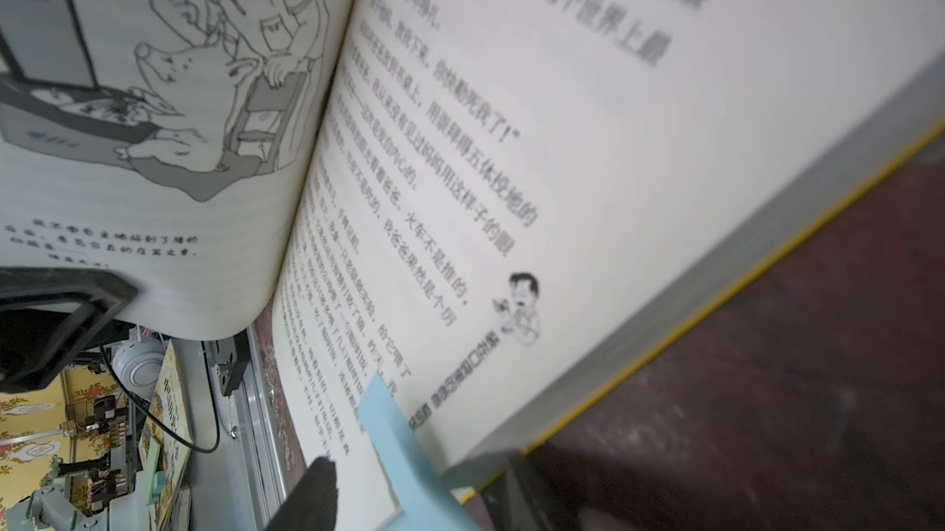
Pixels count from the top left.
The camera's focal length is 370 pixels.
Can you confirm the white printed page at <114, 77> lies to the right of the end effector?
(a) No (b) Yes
(a) No
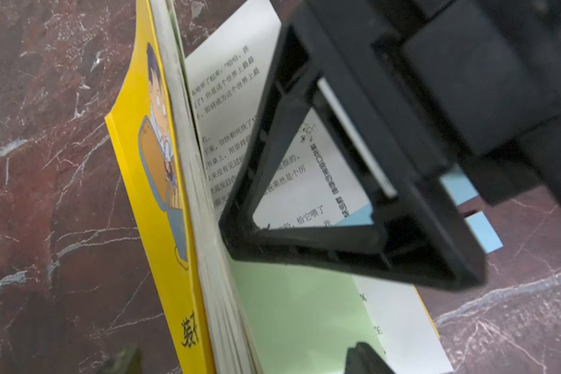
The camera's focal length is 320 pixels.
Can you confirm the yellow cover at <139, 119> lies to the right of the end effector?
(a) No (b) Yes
(a) No
